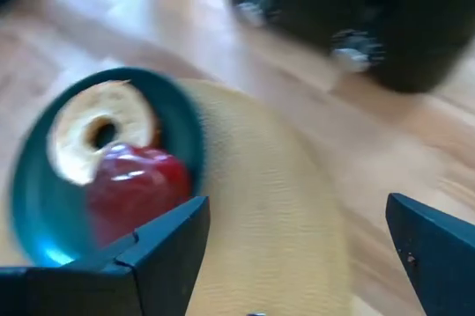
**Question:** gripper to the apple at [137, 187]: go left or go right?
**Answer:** left

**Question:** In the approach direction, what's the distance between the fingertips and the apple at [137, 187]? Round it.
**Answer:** about 8 cm

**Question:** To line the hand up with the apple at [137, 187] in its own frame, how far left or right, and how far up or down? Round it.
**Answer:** left 10 cm; down 3 cm

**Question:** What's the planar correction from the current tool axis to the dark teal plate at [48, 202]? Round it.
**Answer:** left 23 cm; down 8 cm

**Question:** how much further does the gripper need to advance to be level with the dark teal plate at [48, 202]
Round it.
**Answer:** about 15 cm

